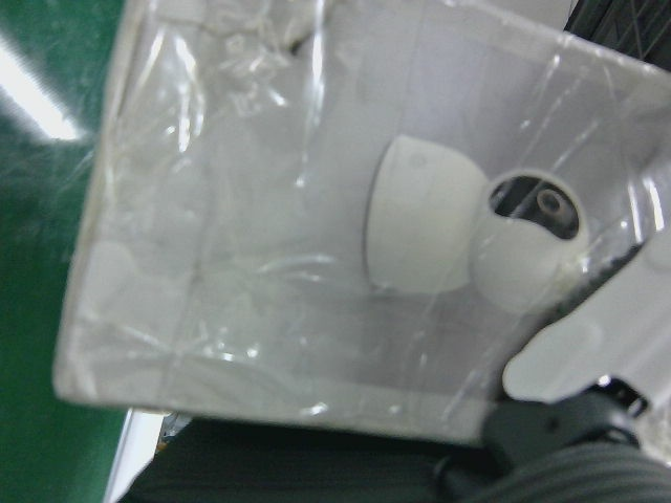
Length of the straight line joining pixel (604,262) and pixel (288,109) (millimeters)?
108

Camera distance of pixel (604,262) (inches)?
6.0

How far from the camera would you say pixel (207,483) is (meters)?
0.075

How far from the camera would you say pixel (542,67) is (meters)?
0.166

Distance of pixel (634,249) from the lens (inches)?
6.1

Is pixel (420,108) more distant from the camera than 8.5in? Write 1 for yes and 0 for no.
0

